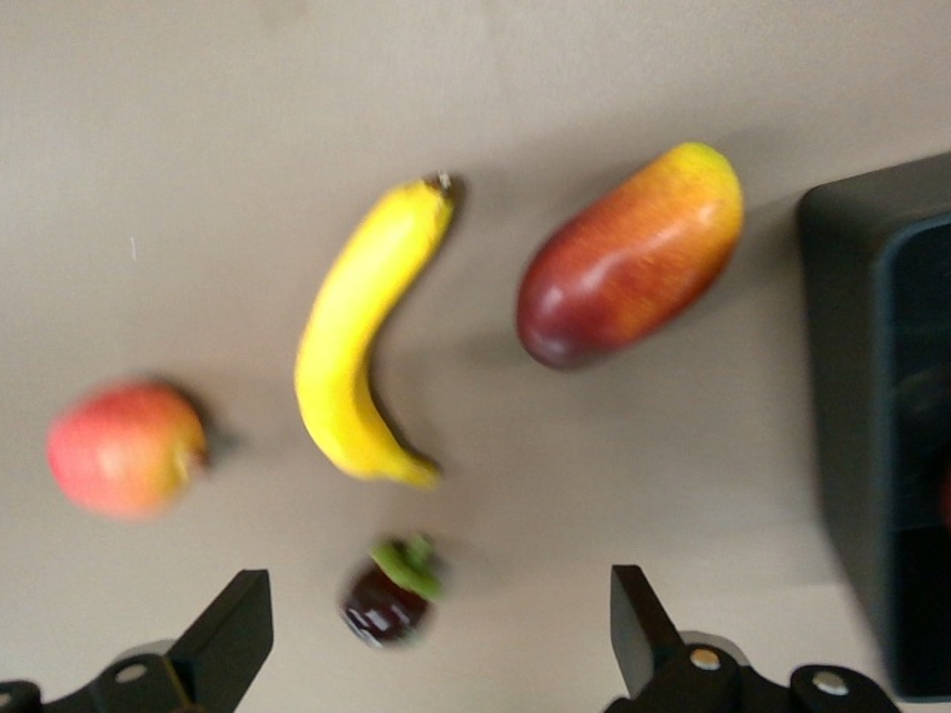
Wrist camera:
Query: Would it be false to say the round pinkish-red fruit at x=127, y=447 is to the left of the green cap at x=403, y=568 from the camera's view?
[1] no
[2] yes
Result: 1
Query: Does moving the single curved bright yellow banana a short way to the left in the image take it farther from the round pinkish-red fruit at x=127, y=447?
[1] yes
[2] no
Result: 2
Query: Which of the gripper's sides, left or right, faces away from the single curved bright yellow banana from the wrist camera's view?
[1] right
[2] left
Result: 1
